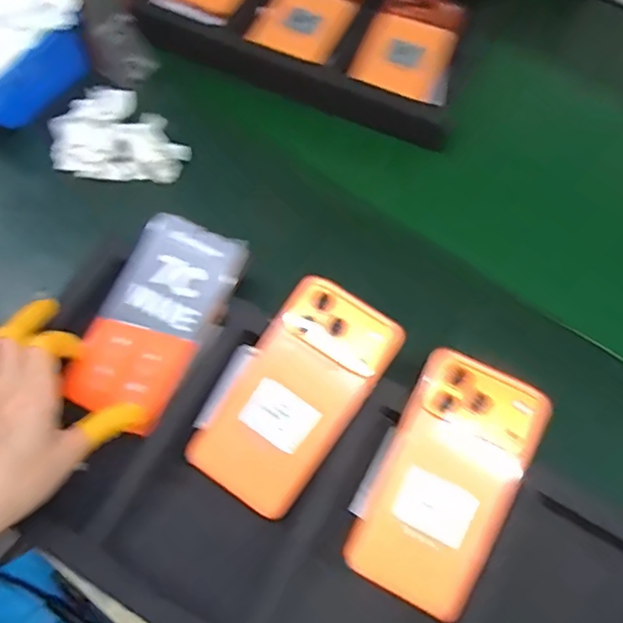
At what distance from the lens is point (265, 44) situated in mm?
560

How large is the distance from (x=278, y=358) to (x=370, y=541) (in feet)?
0.453

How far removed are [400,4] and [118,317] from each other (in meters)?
0.445

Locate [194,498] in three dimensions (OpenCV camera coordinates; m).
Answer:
(-0.081, 0.129, 0.364)

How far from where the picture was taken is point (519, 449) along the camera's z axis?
0.378 m

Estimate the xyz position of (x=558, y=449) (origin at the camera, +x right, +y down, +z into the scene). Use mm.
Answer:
(192, 110, 454)

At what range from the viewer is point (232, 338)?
0.405 metres

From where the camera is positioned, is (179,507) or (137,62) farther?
(137,62)

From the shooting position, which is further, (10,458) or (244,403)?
(244,403)

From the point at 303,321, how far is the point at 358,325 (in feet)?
0.130

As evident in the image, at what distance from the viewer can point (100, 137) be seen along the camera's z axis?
1.585 ft

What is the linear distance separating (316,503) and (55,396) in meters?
0.189

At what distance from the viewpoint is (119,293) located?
0.402 metres

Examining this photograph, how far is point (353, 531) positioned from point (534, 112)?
611 mm

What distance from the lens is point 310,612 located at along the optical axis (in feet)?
1.130

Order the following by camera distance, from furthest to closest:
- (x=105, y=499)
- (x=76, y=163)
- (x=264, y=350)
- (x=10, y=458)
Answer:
(x=76, y=163) → (x=264, y=350) → (x=105, y=499) → (x=10, y=458)

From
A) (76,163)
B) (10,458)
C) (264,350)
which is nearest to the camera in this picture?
(10,458)

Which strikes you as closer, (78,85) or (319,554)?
(319,554)

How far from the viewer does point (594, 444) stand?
44.6 cm

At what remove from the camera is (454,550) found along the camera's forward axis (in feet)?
1.189

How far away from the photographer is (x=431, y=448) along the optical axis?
38.0 cm

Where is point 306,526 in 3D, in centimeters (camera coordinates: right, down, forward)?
(-0.5, 14.4, 36.3)

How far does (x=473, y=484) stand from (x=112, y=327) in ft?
0.900
